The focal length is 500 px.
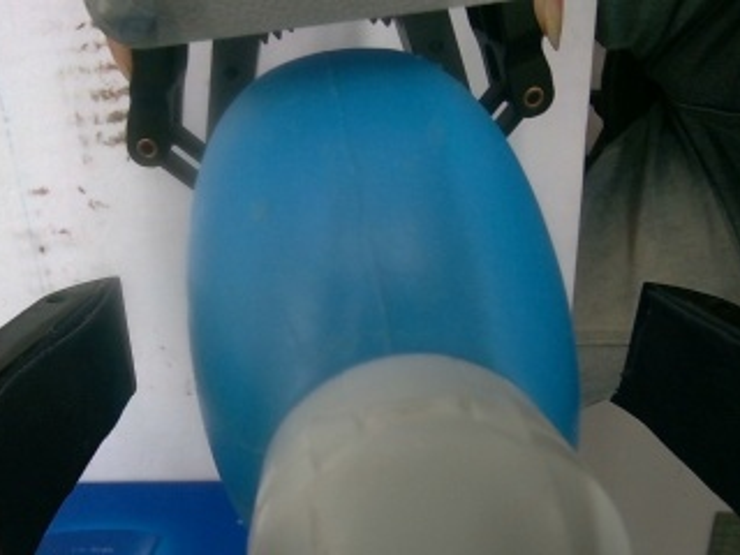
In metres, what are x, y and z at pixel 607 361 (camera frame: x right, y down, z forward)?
(0.196, 0.070, 0.436)

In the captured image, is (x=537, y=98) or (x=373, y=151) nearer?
(x=373, y=151)

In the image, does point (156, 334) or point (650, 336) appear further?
point (156, 334)

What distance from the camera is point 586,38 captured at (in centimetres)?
25.4

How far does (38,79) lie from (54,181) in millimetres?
51

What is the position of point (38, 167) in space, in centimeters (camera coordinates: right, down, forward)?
(-17.6, -5.8, 25.1)

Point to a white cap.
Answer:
(431,461)

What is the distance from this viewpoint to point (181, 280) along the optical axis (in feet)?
0.893

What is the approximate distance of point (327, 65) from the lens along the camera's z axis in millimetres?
86

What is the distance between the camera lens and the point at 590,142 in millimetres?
508

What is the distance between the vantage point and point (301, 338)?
8.1 cm

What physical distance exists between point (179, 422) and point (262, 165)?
257 millimetres

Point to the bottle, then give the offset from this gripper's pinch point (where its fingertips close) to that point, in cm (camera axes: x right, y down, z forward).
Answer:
[380, 232], offset (0.2, -1.4, -4.2)

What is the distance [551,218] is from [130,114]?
223 mm

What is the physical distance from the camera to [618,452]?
1.101 meters

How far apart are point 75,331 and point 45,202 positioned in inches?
9.08

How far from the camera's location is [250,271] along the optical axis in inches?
3.37

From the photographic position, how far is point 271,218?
87mm
